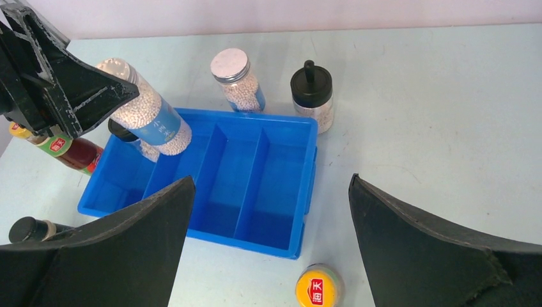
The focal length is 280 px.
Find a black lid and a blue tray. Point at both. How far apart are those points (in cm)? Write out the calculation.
Black lid: at (311, 86), depth ~ 39.8 cm
Blue tray: at (266, 190), depth ~ 45.7 cm
Offset across the image ~ 17.2 cm
Depth offset = 45.7 - 39.8 = 5.9 cm
Distance = sqrt(offset across the image**2 + depth offset**2) = sqrt(17.2**2 + 5.9**2) = 18.2 cm
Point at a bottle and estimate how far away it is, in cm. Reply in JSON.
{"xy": [78, 153], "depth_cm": 43.8}
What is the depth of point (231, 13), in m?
0.60
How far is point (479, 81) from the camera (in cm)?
46.7
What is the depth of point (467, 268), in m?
0.06
